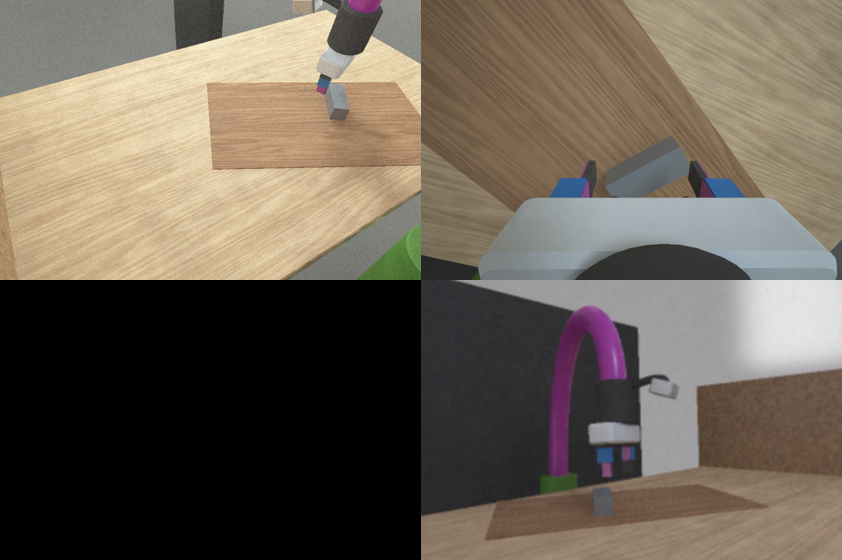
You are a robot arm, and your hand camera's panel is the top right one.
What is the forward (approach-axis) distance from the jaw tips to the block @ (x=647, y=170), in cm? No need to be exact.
3 cm.

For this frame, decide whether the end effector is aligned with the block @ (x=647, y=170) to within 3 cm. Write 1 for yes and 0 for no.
1

